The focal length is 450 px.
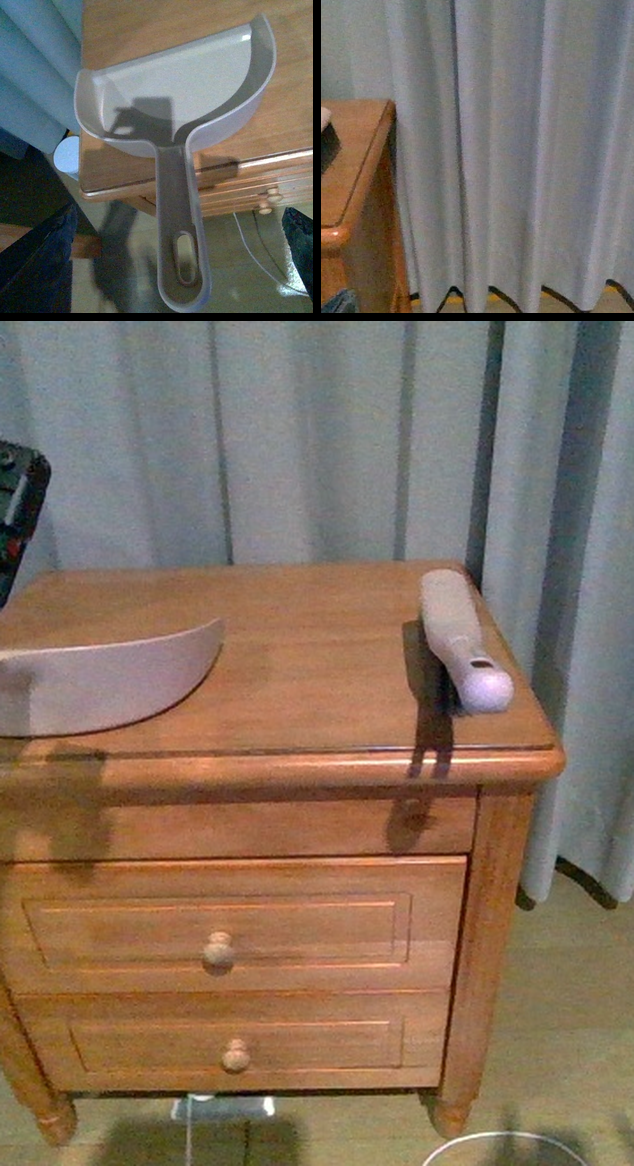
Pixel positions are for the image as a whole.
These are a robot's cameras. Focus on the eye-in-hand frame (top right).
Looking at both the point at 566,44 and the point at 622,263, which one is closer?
the point at 566,44

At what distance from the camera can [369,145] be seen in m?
0.619

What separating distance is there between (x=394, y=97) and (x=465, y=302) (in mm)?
464

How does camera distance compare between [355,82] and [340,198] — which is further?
[355,82]

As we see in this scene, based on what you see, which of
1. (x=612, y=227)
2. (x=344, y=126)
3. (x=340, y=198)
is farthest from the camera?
(x=612, y=227)

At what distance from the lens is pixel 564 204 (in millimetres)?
905

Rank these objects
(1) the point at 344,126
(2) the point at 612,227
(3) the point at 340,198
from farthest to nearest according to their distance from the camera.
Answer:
(2) the point at 612,227, (1) the point at 344,126, (3) the point at 340,198

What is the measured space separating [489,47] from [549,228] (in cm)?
39.4

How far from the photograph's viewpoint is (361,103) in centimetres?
76.7

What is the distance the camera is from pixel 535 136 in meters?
0.789

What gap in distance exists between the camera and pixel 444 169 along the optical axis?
0.879 meters

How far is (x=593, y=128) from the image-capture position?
0.822 m

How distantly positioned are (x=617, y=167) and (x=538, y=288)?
0.303 m

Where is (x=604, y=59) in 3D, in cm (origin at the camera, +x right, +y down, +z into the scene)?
(21.2, -16.2, 76.7)

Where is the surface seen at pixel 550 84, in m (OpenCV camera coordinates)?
(0.117, -0.114, 0.733)

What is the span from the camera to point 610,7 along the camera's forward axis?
735 mm

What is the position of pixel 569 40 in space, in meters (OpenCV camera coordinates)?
(0.150, -0.189, 0.756)

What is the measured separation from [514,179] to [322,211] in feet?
1.515

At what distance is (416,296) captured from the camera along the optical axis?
104.0 centimetres

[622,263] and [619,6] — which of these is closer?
[619,6]

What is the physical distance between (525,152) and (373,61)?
30.8 cm

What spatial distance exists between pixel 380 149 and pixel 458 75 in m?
0.186

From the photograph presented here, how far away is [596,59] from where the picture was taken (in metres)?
0.778
